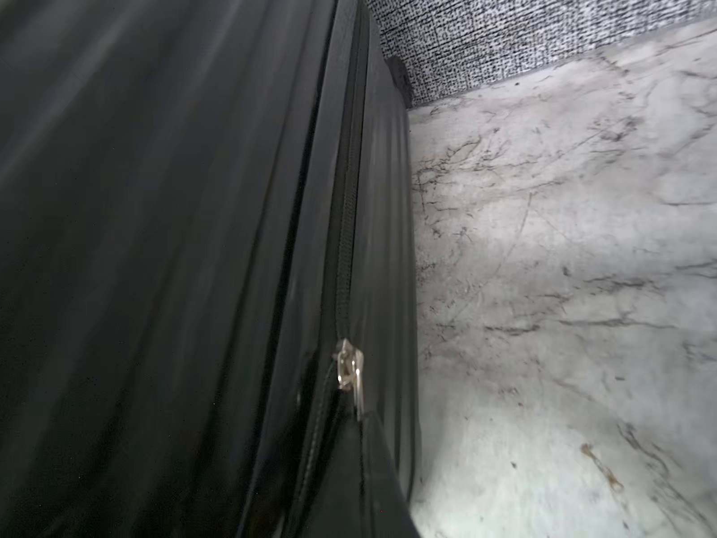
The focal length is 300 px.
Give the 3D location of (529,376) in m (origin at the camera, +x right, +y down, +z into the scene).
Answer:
(0.097, 0.056, 0.170)

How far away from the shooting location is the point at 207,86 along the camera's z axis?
0.074m

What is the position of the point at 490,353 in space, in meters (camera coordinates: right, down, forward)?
(0.082, 0.048, 0.186)

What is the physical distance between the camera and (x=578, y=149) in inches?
8.28

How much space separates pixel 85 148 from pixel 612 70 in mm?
320

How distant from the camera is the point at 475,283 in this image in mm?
210

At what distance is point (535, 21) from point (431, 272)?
0.226 m

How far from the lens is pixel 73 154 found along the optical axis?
5.5 cm

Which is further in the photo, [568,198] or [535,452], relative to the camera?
[568,198]

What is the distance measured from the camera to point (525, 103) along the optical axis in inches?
10.02

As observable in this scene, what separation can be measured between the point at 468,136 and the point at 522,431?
224mm

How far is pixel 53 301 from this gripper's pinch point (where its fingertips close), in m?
0.082

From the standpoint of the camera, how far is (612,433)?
14.3 centimetres

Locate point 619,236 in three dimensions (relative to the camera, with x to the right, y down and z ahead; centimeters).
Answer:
(15.4, -1.8, 17.4)

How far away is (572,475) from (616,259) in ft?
0.361

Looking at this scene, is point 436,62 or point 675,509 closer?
point 675,509

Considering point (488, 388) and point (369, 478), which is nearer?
point (369, 478)

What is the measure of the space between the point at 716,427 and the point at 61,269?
0.737 ft

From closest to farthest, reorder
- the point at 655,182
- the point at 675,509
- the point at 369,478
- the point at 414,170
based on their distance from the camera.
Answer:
the point at 369,478
the point at 675,509
the point at 655,182
the point at 414,170

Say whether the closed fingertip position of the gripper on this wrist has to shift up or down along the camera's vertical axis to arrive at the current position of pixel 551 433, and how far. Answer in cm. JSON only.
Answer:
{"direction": "down", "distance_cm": 3.0}

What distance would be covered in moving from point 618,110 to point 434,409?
230 mm

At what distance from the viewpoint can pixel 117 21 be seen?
6.1 cm

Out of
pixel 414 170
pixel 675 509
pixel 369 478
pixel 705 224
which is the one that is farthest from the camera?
pixel 414 170

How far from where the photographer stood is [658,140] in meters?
0.184

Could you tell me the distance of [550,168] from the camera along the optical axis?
0.216 m

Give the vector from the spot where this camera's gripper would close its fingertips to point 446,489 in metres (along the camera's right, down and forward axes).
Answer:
(0.047, 0.066, 0.073)

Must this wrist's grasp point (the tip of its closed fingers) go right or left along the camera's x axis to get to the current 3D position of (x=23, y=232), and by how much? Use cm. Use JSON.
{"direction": "left", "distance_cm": 5.8}
